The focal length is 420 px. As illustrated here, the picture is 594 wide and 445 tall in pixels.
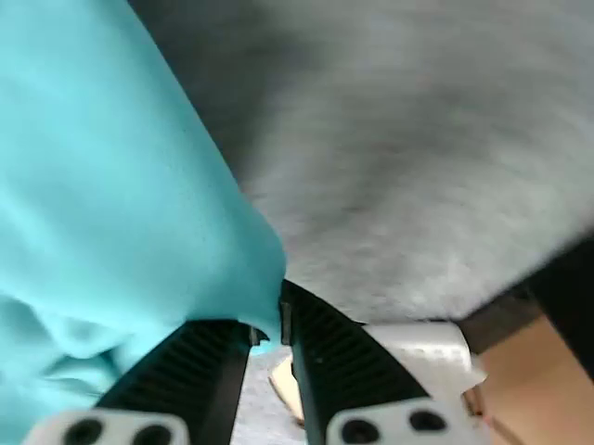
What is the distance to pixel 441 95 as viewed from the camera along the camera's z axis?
158 millimetres

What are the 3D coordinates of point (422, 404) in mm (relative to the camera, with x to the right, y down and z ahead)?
(25, 34, 77)

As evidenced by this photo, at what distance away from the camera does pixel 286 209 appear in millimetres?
186

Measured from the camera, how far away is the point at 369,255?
0.20 metres

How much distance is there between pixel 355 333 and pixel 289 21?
100 millimetres

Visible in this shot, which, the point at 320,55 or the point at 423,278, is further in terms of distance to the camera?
the point at 423,278

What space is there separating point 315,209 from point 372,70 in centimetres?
6.4

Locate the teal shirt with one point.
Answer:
(102,185)

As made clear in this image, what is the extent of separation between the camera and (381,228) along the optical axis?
7.69 inches

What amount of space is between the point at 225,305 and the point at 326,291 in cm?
10.5

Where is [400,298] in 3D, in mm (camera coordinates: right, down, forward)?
(60, 43, 223)

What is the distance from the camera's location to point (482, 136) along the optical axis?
16.9cm

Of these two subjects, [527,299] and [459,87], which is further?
[527,299]

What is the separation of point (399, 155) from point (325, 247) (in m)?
0.06

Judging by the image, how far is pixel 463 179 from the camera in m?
0.18

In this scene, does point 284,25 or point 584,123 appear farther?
point 584,123

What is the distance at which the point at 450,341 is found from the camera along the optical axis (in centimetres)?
22.9

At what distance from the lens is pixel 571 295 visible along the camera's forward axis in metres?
0.20
